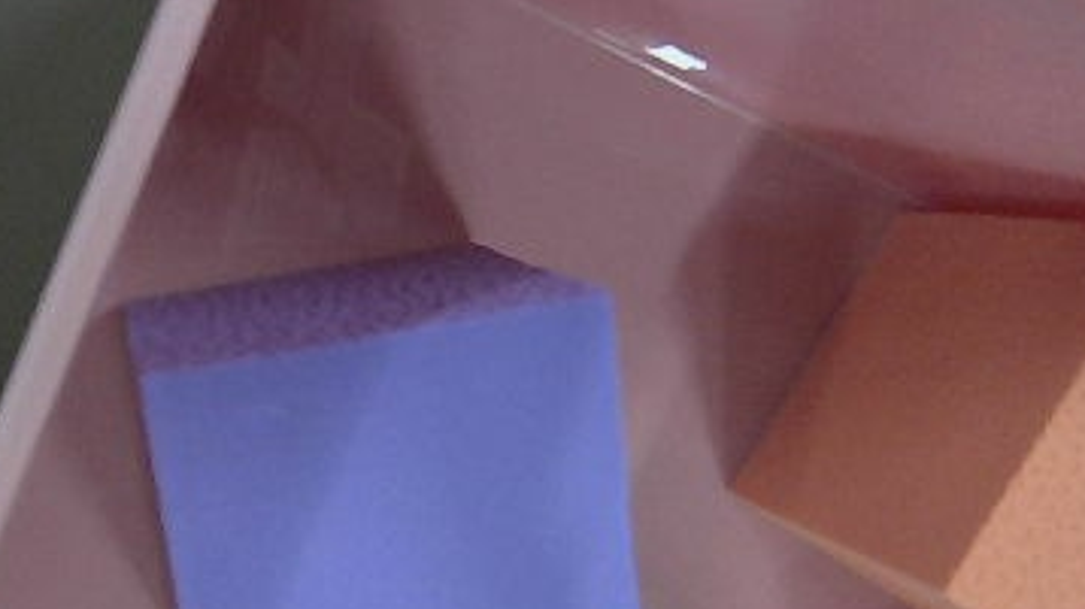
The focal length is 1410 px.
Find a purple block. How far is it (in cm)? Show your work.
Position in the image: (386, 437)
Opposite edges: (171, 558), (625, 478)
Size in the image = sqrt((625 - 171)^2 + (558 - 478)^2) = 461 px
Actual size ≈ 6.1 cm
Depth = focal length * actual size / size in the image = 1410 * 6.1 / 461 = 18.7 cm
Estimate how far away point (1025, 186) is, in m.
0.227
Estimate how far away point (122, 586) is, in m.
0.240
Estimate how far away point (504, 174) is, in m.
0.242
